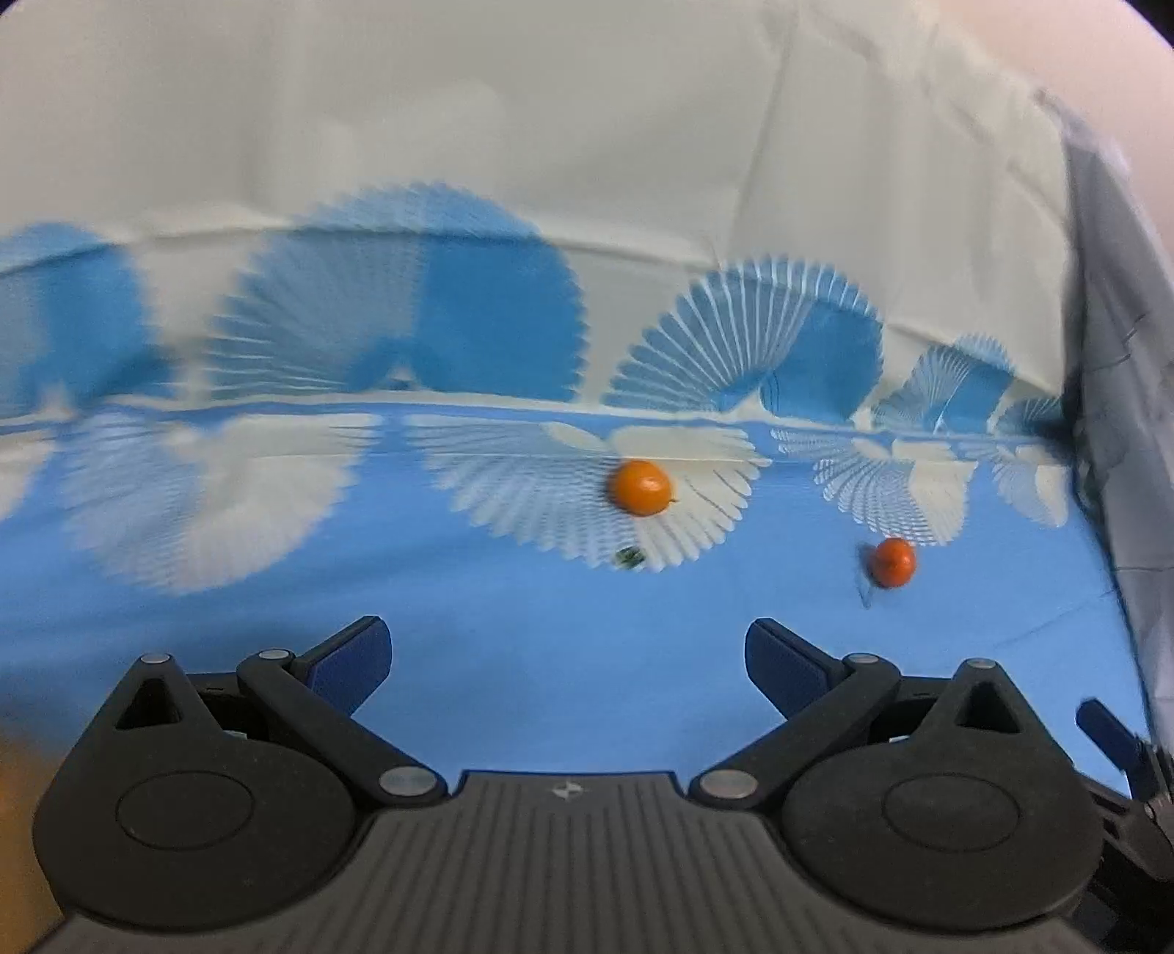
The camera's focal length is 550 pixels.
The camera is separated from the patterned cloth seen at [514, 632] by 12.0 in.
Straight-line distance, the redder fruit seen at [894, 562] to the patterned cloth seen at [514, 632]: 11.5 in.
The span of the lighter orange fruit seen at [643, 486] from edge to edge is 1.8 in.
